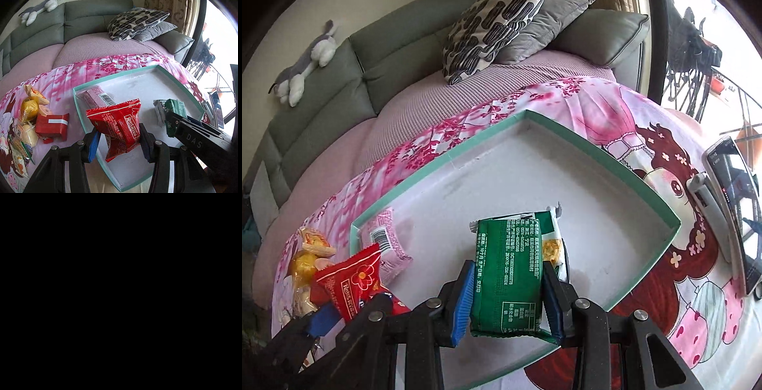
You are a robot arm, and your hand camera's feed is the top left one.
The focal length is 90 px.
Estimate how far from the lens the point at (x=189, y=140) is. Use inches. Approx. 2.4 inches
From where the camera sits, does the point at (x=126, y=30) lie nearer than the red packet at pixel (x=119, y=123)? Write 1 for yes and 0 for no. 0
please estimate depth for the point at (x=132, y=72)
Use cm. Approx. 26.2 centimeters
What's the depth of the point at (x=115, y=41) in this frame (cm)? Approx. 45.2 centimeters
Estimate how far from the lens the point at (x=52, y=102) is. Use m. Approx. 0.203 meters
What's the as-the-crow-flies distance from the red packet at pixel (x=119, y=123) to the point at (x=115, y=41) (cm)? Approx. 52.0 centimeters
